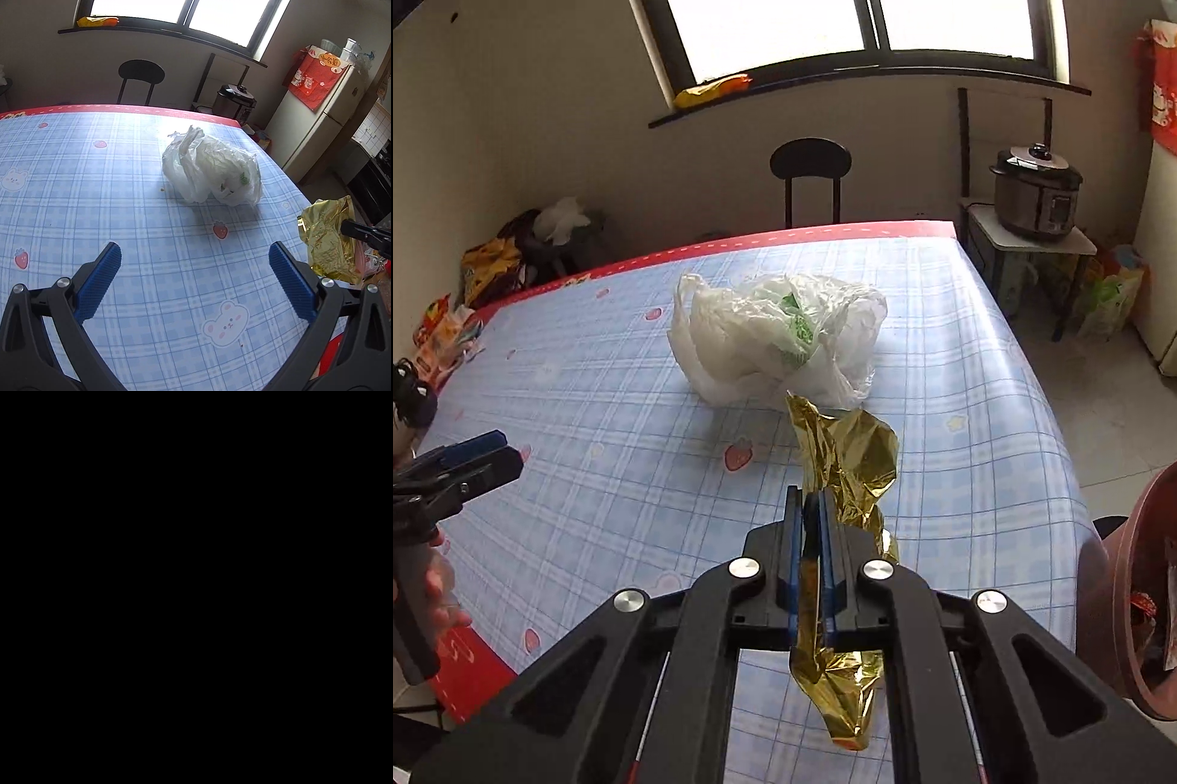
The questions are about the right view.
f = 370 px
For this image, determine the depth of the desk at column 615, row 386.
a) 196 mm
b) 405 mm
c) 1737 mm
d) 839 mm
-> b
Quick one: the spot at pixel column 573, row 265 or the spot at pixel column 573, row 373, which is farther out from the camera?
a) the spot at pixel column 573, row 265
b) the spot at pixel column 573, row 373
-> a
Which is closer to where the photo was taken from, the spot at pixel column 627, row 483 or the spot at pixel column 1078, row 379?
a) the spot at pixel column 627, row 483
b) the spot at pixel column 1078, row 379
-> a
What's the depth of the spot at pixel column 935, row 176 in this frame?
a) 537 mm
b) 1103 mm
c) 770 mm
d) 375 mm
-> b
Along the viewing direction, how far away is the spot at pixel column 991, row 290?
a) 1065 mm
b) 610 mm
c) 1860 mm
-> a
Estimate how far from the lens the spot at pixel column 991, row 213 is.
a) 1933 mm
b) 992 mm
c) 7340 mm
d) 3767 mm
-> b
